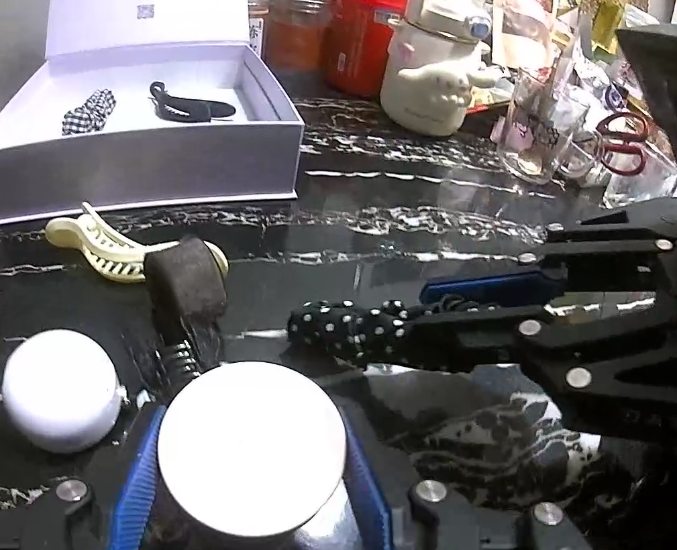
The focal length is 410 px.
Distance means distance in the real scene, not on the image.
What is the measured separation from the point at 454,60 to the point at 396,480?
38.2 cm

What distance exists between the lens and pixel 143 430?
9.1 centimetres

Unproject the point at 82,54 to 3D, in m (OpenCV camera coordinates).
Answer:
(-0.253, -0.241, 0.326)

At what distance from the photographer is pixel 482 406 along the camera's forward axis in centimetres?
20.0

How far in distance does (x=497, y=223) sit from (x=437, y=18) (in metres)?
0.200

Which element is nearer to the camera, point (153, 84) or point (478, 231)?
point (478, 231)

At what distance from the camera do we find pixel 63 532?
0.167 ft

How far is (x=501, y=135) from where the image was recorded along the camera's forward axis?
43.0 centimetres

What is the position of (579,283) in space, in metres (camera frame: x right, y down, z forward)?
(0.106, 0.002, 0.157)

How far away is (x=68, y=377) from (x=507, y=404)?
212mm

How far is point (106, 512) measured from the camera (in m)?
0.062

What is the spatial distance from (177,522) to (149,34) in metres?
0.438

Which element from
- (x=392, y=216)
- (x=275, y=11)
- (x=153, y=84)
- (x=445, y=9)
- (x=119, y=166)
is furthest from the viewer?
(x=275, y=11)

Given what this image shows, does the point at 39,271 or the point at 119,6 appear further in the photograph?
the point at 119,6

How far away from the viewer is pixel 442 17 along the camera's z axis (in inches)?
12.93

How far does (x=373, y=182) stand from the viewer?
33.1cm

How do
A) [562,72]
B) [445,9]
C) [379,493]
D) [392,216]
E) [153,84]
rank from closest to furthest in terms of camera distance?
[379,493], [392,216], [445,9], [153,84], [562,72]

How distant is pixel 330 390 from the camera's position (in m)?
0.188

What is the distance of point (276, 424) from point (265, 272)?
0.140 meters

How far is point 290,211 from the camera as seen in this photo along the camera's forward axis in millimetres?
278

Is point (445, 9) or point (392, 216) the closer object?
point (392, 216)

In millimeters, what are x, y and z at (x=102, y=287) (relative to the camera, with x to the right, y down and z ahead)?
(-128, 6, 198)

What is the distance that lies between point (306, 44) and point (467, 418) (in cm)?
45.4
